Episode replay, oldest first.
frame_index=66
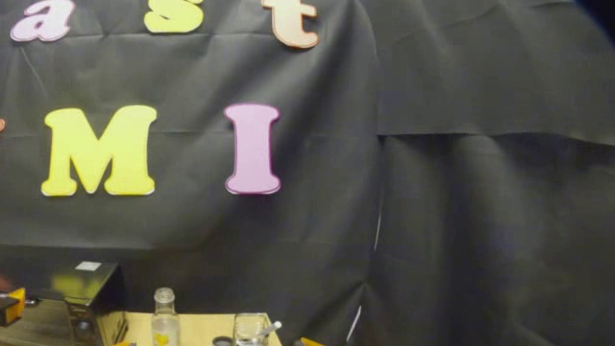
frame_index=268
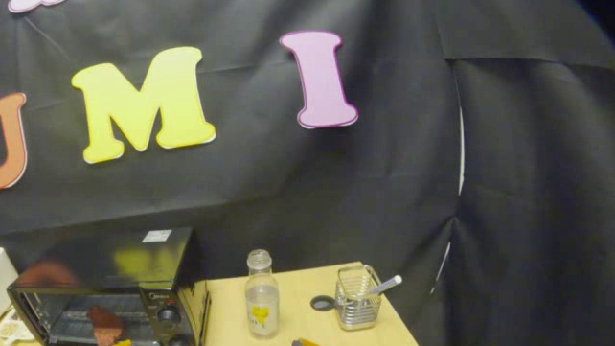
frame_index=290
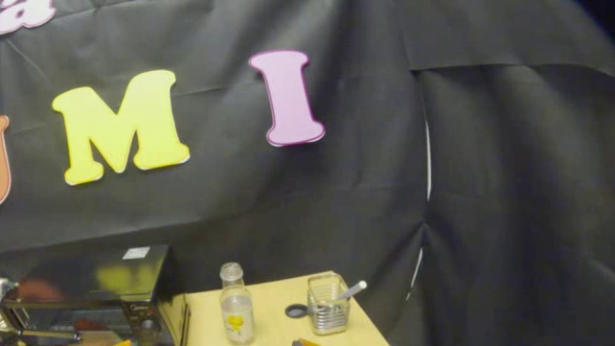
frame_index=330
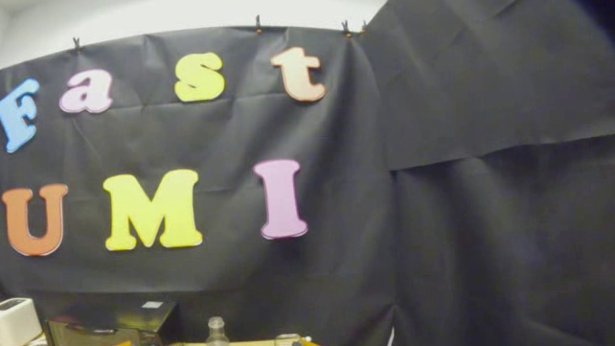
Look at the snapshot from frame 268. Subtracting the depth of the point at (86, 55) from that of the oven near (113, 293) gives -257 millimeters.
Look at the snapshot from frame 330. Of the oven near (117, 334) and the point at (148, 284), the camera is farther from the point at (148, 284).
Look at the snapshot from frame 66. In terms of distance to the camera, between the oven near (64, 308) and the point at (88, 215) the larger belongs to the point at (88, 215).
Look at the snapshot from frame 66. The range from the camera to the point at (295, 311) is 936 millimeters.
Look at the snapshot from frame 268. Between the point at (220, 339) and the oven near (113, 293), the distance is 249 millimeters.
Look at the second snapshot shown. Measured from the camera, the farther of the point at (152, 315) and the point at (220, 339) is the point at (220, 339).
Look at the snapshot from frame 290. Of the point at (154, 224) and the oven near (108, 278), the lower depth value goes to the oven near (108, 278).
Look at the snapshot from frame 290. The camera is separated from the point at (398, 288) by 1018 millimeters.
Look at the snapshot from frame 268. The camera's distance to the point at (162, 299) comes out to 370 millimeters.
